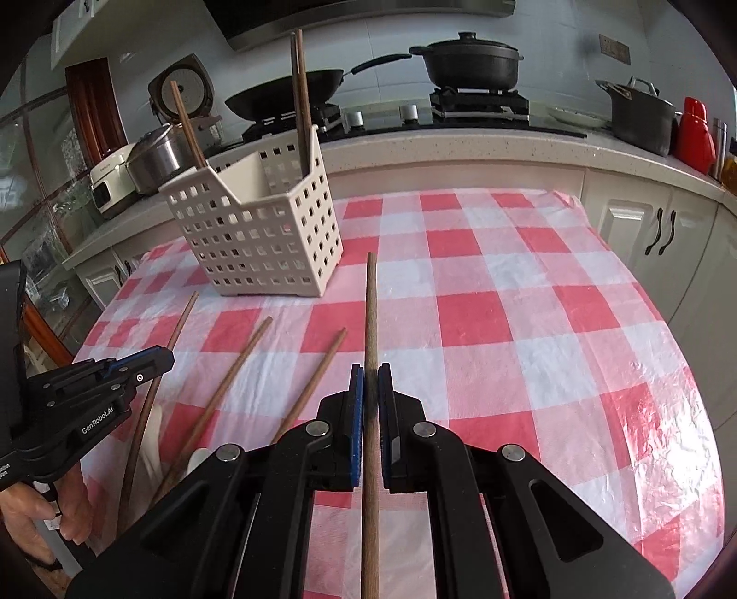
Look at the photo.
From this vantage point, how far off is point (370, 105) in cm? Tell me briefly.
The depth is 77.4 cm.
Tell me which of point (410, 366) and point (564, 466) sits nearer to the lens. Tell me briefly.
point (564, 466)
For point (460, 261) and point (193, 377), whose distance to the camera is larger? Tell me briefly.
Farther: point (460, 261)
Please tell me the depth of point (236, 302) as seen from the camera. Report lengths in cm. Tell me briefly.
Looks like 28.8 cm.
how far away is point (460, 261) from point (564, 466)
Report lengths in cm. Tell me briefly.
Approximately 21.0 cm.
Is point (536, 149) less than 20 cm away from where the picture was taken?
No
